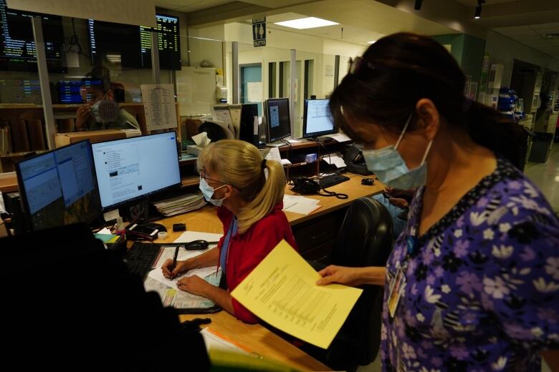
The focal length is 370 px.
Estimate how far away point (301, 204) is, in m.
2.660
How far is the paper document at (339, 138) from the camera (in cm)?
387.1
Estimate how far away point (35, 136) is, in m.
4.492
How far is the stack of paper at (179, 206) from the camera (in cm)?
237.3
